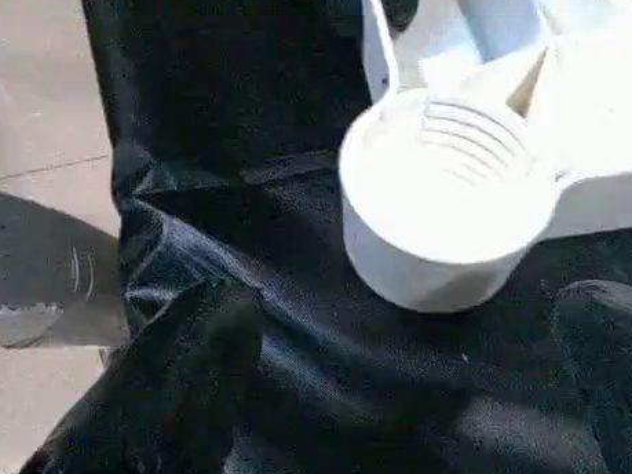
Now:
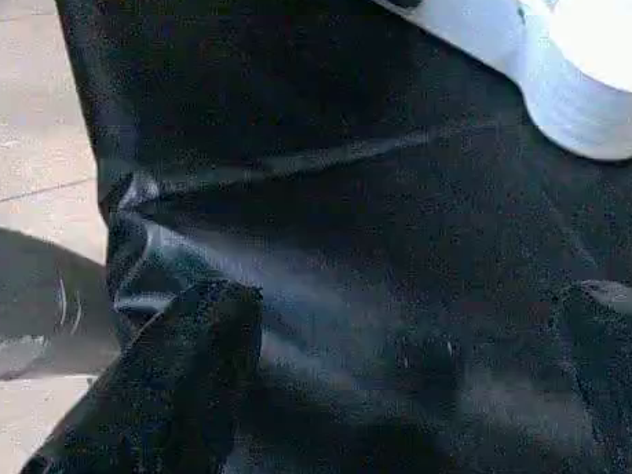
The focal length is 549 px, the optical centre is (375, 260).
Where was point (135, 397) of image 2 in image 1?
on the gripper
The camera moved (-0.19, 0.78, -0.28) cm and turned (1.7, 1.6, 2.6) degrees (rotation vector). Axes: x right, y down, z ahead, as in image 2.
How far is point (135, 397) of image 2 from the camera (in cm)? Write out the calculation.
Same point in image 1: it moves with the camera, so can't triangulate
Depth by eye ≈ 6.6 cm
